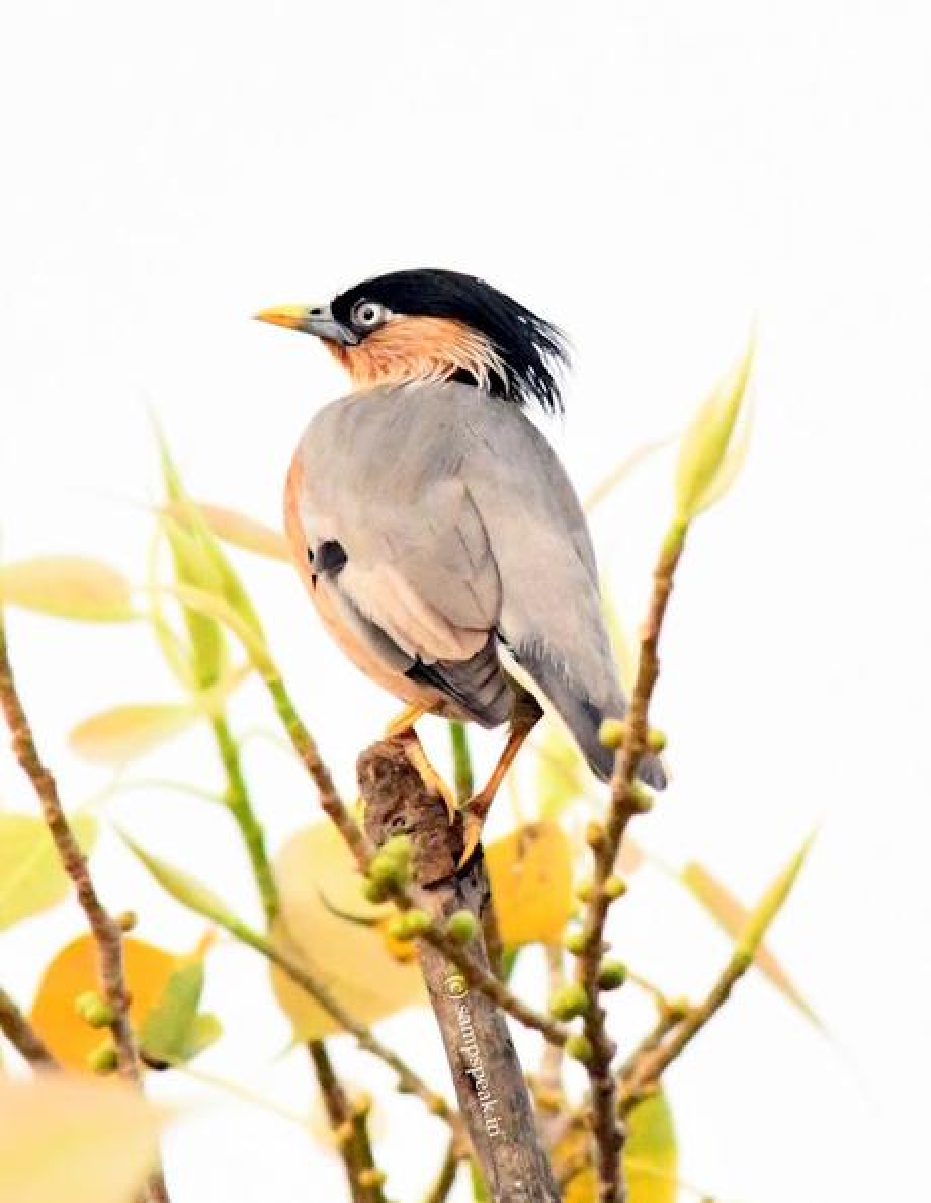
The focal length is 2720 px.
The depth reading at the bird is 82 cm.
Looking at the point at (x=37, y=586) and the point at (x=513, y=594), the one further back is the point at (x=513, y=594).
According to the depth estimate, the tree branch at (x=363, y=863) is 70 cm from the camera.
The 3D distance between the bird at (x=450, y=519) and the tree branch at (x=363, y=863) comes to 15 cm.
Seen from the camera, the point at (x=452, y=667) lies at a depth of 79 cm.
